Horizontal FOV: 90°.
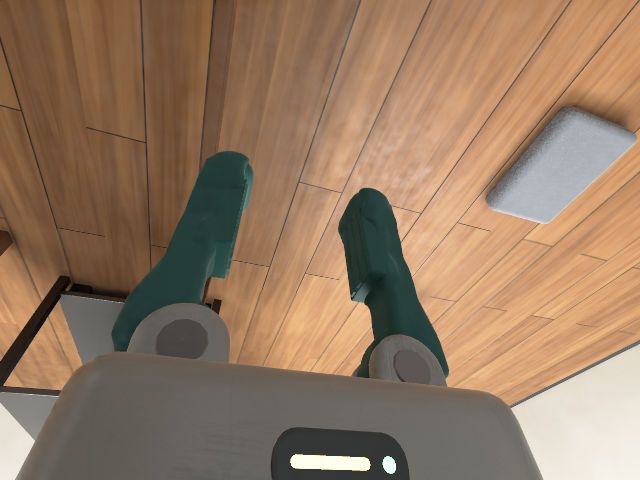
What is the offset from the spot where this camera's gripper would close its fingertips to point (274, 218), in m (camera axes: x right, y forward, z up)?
(-0.130, 0.858, 0.049)

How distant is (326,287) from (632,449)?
5.860 feet

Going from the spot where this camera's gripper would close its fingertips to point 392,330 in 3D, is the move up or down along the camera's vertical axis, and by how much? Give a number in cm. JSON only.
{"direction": "down", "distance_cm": 4.0}

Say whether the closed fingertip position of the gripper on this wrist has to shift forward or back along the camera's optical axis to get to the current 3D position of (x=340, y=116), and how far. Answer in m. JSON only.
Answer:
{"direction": "forward", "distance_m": 0.646}

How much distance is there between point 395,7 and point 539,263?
3.312 ft

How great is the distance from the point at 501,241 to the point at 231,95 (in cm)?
94.7

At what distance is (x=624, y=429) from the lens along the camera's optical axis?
1643mm

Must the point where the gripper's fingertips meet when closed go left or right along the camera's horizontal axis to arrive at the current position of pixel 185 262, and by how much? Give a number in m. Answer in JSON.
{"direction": "left", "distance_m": 0.024}

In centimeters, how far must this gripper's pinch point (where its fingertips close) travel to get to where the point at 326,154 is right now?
74.4

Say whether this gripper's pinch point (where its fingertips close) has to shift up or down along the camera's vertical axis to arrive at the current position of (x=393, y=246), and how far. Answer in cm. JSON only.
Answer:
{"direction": "down", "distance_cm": 1.8}

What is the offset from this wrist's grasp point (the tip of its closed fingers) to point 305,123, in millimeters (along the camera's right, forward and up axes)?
(-27, 655, 264)

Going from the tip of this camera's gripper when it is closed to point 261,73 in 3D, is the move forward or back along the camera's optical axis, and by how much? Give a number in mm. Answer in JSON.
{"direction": "forward", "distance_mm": 574}

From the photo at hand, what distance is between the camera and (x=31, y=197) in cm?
89.4

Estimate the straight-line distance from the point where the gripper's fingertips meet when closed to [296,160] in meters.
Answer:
0.75

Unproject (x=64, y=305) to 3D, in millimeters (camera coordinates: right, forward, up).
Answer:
(-898, 1134, -230)

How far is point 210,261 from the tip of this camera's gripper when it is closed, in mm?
48

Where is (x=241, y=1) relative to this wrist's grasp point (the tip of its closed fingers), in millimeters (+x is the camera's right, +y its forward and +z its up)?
(-140, 485, 433)

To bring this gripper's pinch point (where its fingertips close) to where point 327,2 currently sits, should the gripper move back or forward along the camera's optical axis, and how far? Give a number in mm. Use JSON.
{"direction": "forward", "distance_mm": 491}

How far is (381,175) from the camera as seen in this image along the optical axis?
887 mm

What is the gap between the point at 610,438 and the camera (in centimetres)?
169.1
